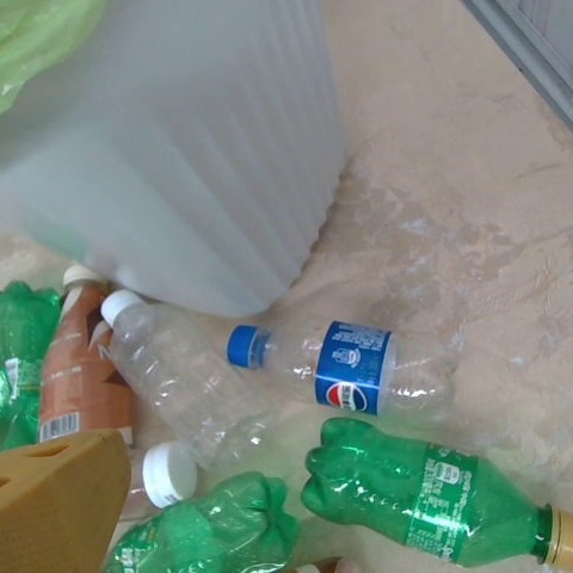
In this image, would the green bottle @ (432, 490) be right or left of the blue-capped Pepsi bottle @ (337, 364)? right
To land on the green bottle @ (432, 490), should the blue-capped Pepsi bottle @ (337, 364) move up or down on screen? down
Will moving the gripper forward by 300 mm undershoot the blue-capped Pepsi bottle @ (337, 364) at the fingertips? no
